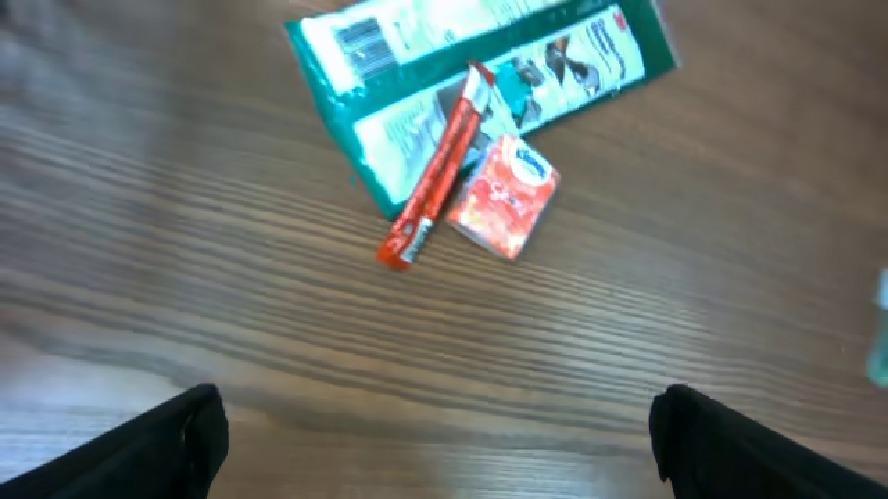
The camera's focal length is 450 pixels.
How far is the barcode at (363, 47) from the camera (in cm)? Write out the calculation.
True size ≈ 2.7 cm
Endpoints: (347, 56), (383, 38)
Size in the image = √((383 − 347)² + (56 − 38)²) = 40 px
Distance from the camera = focal length × true size ÷ size in the image = 450 × 2.7 ÷ 40 = 30.4 cm
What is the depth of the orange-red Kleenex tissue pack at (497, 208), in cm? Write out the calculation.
True size ≈ 7.5 cm
Endpoints: (478, 242), (532, 148)
Size in the image = √((532 − 478)² + (242 − 148)²) = 108 px
Distance from the camera = focal length × true size ÷ size in the image = 450 × 7.5 ÷ 108 = 31.2 cm
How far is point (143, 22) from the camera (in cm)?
27.4
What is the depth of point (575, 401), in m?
0.36
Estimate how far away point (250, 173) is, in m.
0.29
